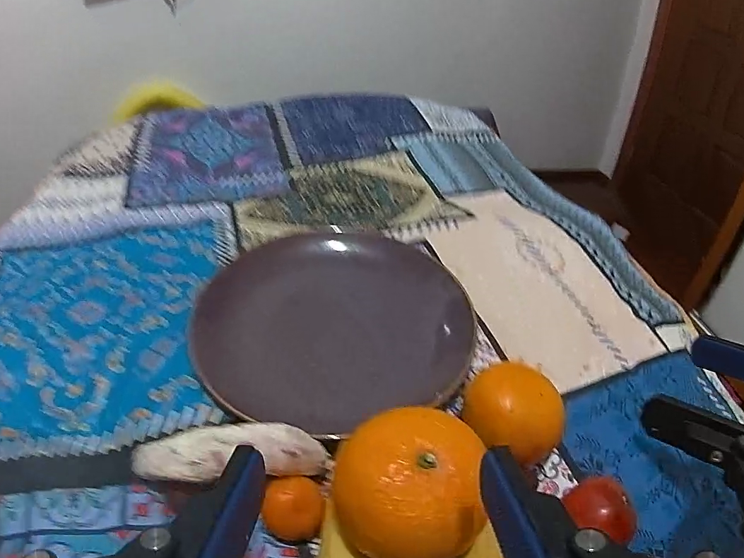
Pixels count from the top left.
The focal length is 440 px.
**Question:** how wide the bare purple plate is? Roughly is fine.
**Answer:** roughly 19 centimeters

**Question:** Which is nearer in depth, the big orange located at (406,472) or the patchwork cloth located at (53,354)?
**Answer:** The big orange, it seems.

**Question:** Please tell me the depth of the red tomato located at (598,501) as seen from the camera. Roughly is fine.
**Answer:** 19 centimeters or so.

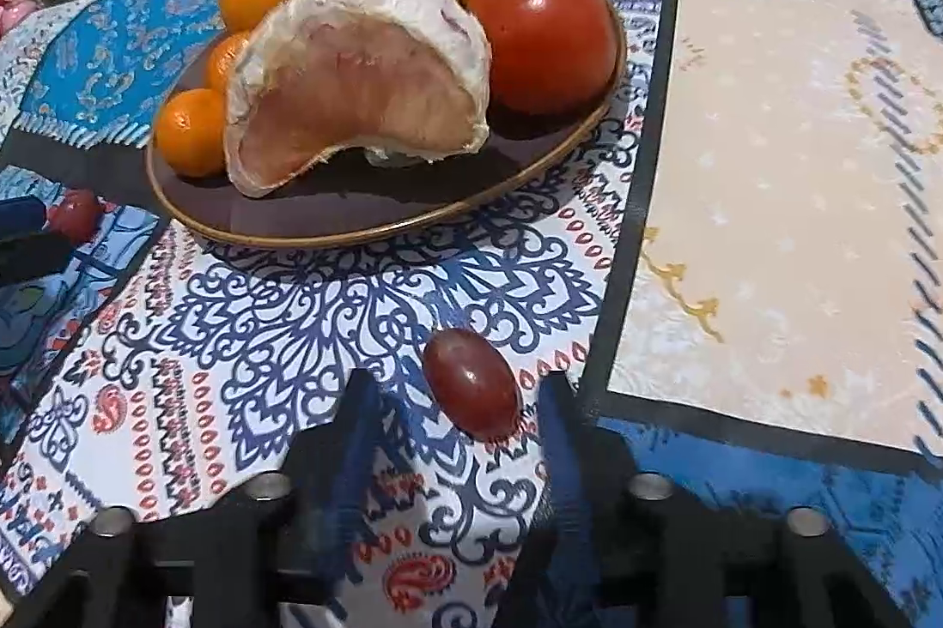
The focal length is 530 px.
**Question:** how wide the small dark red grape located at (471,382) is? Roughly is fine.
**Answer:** roughly 2 centimeters

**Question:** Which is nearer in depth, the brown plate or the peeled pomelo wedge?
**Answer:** The peeled pomelo wedge, it seems.

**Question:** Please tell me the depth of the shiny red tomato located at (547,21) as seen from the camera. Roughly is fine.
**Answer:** 14 centimeters or so.

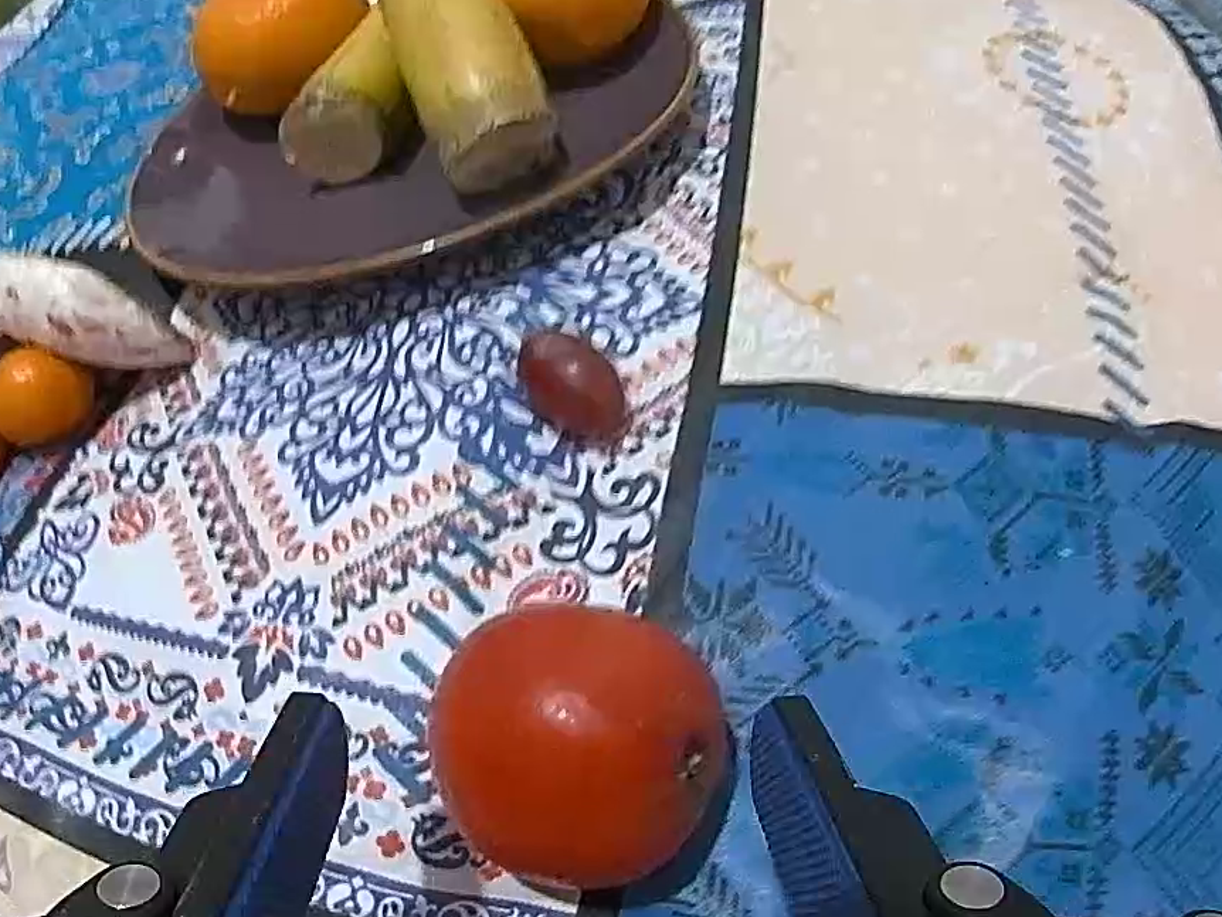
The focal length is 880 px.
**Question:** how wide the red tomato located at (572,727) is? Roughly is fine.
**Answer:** roughly 5 centimeters

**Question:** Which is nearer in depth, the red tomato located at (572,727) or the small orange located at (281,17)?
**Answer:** The red tomato, it seems.

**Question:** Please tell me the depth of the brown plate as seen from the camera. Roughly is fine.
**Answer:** 27 centimeters or so.

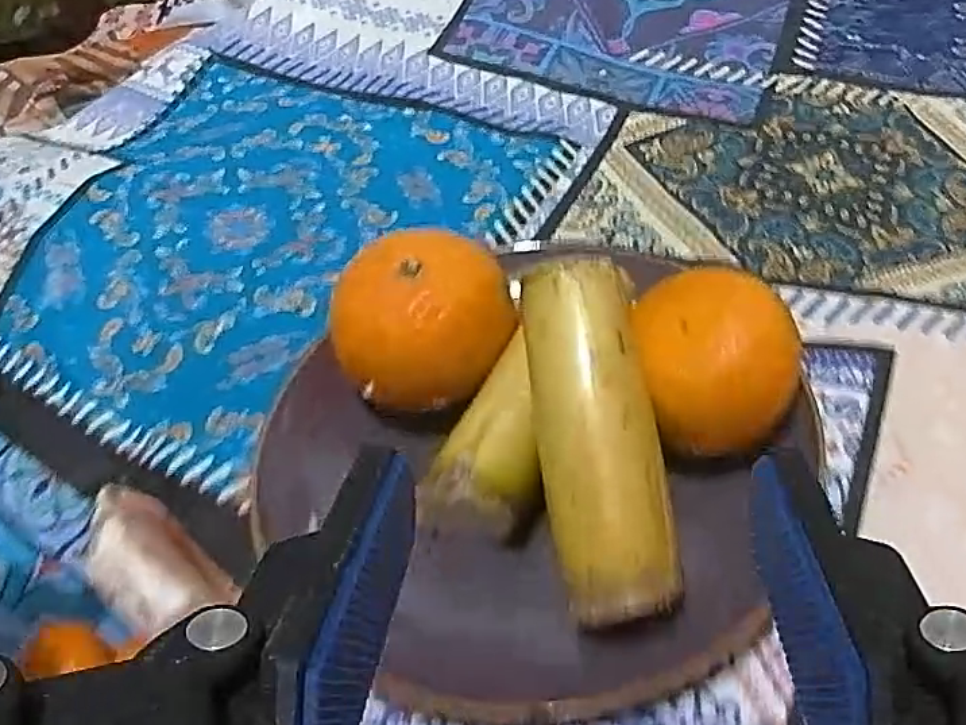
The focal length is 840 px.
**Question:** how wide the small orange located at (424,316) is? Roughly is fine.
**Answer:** roughly 6 centimeters

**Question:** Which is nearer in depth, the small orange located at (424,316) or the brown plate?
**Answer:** The brown plate, it seems.

